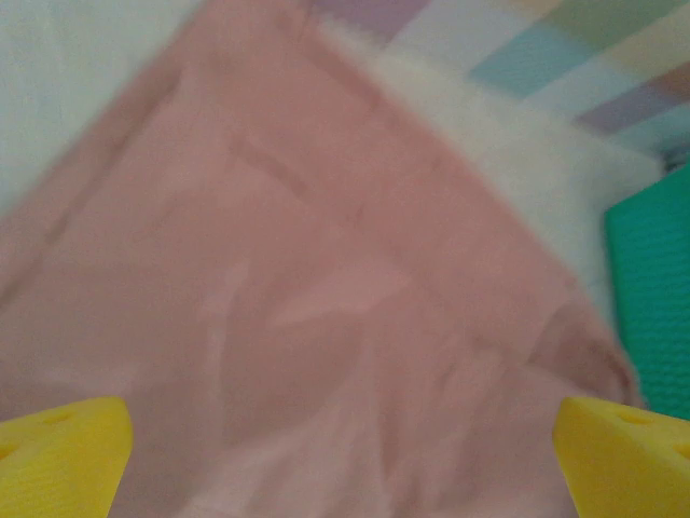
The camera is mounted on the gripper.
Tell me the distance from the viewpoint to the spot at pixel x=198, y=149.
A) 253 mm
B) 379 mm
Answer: A)
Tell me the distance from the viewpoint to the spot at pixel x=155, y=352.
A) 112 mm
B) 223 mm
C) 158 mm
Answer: B)
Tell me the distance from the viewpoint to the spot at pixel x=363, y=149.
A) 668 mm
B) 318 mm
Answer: B)
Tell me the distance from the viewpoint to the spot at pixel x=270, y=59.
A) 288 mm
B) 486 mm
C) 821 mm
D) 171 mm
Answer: A)
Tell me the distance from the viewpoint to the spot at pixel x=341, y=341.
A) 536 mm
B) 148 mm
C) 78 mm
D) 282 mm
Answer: D)
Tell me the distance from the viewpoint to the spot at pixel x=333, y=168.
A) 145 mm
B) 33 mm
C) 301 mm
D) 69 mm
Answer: C)
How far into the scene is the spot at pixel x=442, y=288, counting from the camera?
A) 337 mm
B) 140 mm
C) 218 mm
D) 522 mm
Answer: A)
